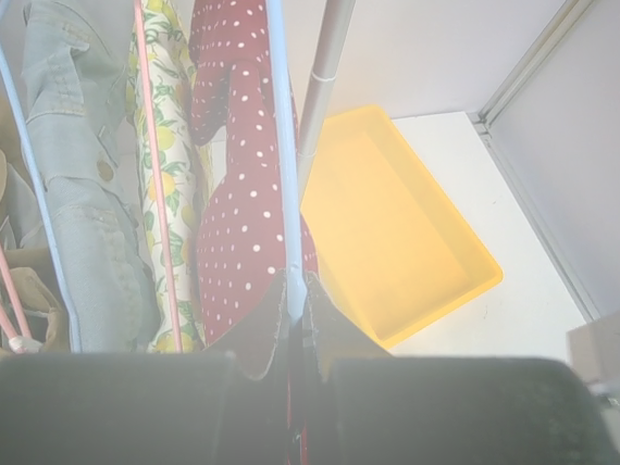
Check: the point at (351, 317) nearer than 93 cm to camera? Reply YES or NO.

YES.

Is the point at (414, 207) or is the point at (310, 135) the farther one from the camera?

point at (414, 207)

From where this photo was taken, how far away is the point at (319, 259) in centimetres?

64.7

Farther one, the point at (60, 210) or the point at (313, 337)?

point at (60, 210)

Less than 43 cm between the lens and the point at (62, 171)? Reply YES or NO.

YES.

